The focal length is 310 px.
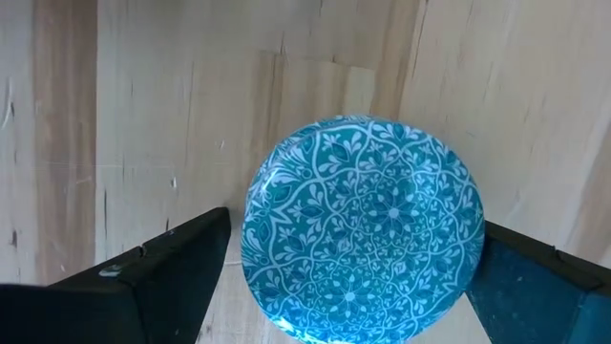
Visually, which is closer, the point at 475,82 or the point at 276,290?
the point at 276,290

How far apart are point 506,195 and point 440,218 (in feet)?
0.188

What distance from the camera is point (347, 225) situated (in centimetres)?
7.8

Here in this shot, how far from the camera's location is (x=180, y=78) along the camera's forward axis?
0.094m

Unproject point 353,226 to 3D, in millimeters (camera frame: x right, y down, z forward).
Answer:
(12, 13, 78)

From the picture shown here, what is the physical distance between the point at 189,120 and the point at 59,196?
0.047m

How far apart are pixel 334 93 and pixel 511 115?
6.6cm

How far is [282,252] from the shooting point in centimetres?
7.8

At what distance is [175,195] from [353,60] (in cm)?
7.3

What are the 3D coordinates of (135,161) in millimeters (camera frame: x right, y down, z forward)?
(-55, -4, 97)

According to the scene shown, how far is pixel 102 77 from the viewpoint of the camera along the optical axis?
0.091 m

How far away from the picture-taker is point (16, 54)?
8.7cm

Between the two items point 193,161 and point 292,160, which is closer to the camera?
point 292,160

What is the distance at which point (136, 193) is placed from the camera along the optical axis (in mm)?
99

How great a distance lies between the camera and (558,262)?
6.7 centimetres

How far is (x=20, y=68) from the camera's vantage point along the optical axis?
0.088 metres

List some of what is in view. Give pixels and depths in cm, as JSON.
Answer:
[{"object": "light-blue patterned holder", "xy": [364, 229], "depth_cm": 7.9}]
